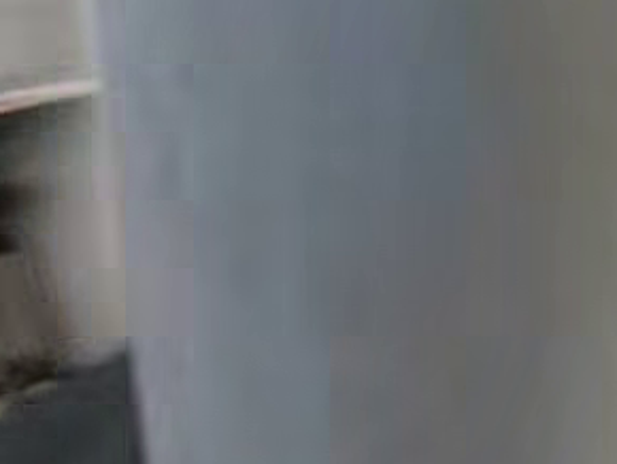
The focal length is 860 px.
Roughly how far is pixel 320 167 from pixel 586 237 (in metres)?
0.016

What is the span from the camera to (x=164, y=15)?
0.174 feet

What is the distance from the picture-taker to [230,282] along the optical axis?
0.056m

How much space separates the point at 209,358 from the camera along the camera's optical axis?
59mm

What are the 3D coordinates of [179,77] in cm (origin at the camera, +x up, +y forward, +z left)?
(0.9, 5.4, 0.8)

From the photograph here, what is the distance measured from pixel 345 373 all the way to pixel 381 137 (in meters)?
0.015

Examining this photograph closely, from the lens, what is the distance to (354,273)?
5.2 cm

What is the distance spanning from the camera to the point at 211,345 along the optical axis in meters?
0.058

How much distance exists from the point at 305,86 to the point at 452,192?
10mm

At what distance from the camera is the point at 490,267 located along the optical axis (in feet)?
0.164

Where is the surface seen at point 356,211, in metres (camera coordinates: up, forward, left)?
(0.001, 0.051, -0.003)

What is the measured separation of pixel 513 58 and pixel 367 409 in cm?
2.3

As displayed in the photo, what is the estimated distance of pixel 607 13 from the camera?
4.5 centimetres

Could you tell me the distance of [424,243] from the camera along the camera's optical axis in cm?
5.0

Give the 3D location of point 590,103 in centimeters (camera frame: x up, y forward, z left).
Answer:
(0.7, 4.7, -1.5)

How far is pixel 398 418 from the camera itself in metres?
0.053
